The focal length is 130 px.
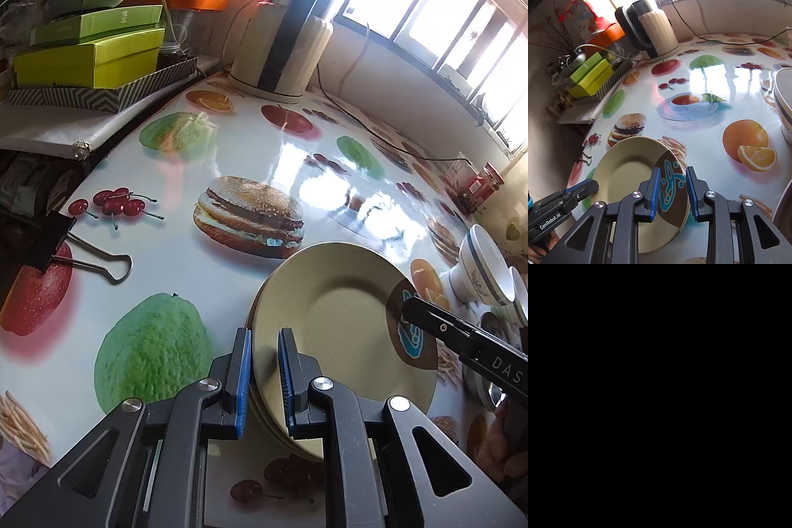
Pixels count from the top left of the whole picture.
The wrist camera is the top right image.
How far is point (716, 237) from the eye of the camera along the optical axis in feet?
0.121

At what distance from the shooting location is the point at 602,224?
50 mm

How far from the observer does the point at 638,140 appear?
15.3cm

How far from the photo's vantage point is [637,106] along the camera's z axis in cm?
26.8

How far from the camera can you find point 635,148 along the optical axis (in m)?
0.155

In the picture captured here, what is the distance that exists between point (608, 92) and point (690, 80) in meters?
0.309

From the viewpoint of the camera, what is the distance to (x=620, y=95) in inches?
13.28

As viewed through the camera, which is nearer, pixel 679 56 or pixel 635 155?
pixel 635 155

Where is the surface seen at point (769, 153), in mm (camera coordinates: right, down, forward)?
(133, 25, 106)

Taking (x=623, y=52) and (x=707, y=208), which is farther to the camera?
(x=623, y=52)

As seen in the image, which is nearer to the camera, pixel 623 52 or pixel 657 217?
pixel 657 217

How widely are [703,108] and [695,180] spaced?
0.425 ft

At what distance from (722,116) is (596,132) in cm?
29.4

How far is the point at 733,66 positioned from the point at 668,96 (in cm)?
16.7

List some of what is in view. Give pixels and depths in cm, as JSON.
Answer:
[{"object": "kettle", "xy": [655, 34], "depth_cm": 30.0}]

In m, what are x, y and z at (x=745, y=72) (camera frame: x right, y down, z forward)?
(0.171, -0.127, 0.191)

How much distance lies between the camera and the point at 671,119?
0.203 metres

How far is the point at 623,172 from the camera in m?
0.158
